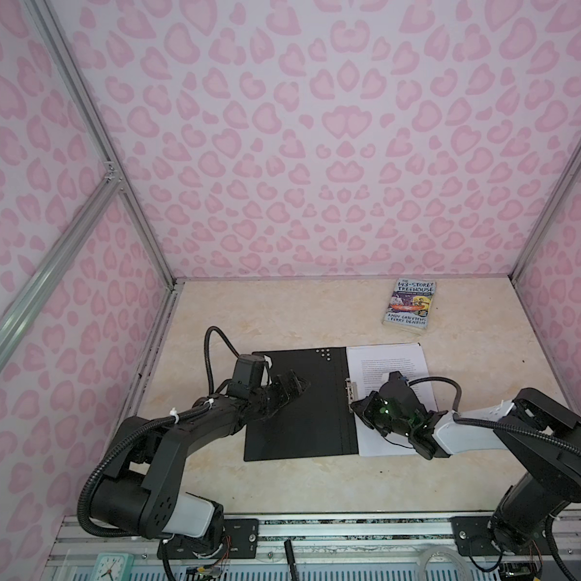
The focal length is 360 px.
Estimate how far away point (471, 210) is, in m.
1.078
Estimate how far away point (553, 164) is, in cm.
96.4
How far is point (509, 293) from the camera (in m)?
1.214
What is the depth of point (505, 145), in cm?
93.4
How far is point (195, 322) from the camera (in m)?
1.121
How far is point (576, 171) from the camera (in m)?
0.944
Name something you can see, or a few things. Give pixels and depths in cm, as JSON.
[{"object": "blue and black file folder", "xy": [308, 425], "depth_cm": 90.6}, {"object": "colourful treehouse book", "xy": [410, 308], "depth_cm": 112.1}, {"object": "aluminium base rail", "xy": [569, 546], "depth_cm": 73.6}]
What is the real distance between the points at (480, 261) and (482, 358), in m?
0.366
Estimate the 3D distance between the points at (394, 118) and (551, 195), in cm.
51.3
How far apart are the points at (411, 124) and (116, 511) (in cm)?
95.8
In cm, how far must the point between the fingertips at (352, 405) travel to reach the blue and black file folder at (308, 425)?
12.1
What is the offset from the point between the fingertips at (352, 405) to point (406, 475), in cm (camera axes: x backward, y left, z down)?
8.4, -11.7, 13.8
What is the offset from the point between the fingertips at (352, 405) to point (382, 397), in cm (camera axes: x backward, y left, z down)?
19.0, -4.4, -6.7
